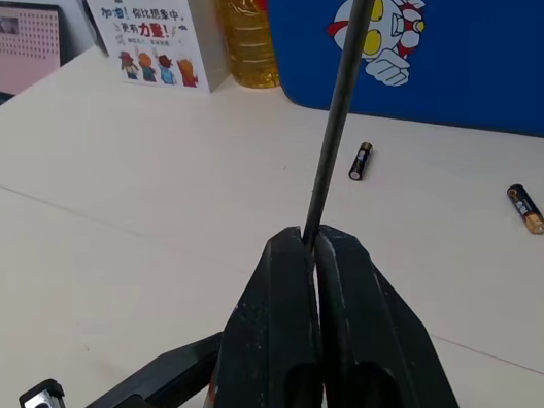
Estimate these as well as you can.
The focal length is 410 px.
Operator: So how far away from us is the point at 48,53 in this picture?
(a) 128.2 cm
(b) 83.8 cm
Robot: b
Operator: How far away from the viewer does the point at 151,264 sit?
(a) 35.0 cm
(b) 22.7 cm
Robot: a
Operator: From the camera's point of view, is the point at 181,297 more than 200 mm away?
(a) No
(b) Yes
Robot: b
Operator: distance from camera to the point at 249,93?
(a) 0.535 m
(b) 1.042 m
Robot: a
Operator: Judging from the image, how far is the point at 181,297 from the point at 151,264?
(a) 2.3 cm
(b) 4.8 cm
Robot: b
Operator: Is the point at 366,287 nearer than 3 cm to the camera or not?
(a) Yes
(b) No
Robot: b
